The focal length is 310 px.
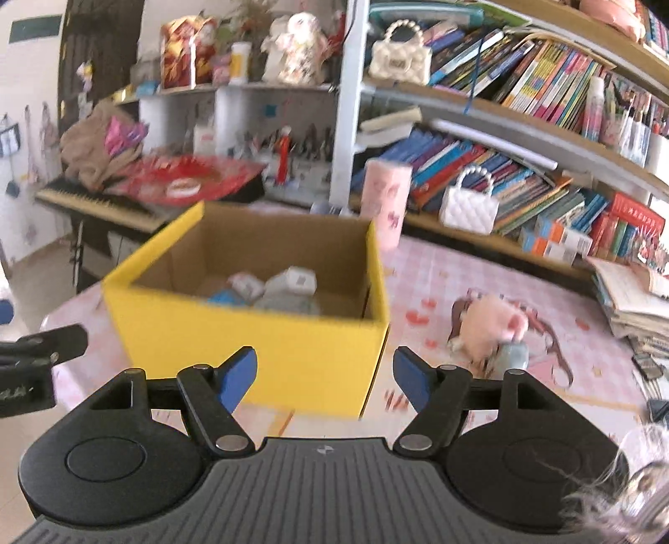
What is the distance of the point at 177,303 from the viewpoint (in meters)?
0.215

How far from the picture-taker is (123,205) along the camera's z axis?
0.638 m

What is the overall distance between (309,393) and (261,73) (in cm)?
83.8

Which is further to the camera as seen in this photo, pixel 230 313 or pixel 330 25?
pixel 330 25

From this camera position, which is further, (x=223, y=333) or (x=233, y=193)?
(x=233, y=193)

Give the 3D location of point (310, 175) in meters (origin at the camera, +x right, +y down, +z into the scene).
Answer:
(-0.034, -0.288, 0.849)

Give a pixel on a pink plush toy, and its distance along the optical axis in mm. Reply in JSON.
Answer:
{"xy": [489, 331], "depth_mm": 319}

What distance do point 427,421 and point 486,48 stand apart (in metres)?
0.732

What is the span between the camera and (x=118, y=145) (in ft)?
2.812

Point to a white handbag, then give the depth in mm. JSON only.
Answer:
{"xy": [468, 209], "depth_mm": 602}

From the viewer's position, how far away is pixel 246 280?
16.63 inches

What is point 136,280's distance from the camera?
0.265 m

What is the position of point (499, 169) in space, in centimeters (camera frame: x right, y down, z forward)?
(39.6, -24.3, 59.0)

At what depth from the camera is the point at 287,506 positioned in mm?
40

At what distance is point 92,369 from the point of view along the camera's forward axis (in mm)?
269

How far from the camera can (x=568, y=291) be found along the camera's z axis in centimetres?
53.4

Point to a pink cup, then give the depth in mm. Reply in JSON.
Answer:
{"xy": [385, 201], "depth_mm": 539}

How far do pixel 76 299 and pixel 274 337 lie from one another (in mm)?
365

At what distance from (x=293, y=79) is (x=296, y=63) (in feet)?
0.128

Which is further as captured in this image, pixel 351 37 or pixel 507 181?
pixel 507 181
